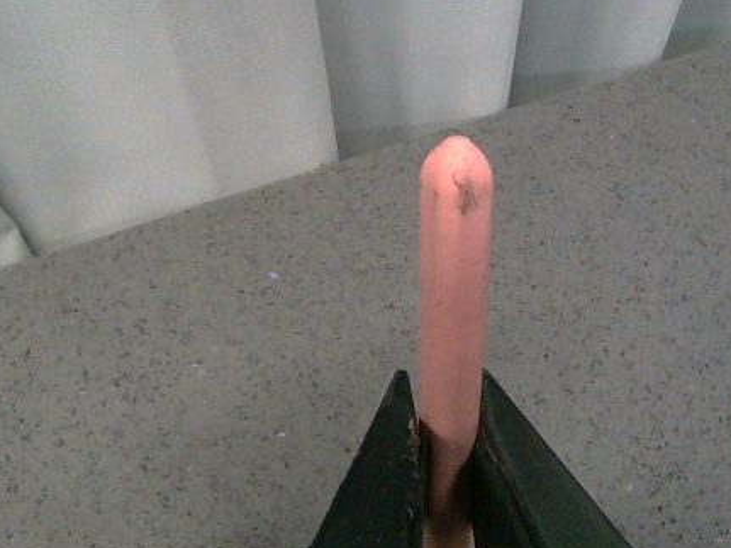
[INFO] pixel (x=275, y=411) camera distance: 286 mm
[INFO] closest between pixel (x=4, y=272) and the chopstick at pixel (x=455, y=284): the chopstick at pixel (x=455, y=284)
[INFO] pixel (x=462, y=355) depth value: 81 mm
[INFO] pixel (x=328, y=396) observed depth: 289 mm
[INFO] pixel (x=289, y=0) camera range: 287 mm
[INFO] estimated depth of pixel (x=475, y=95): 377 mm
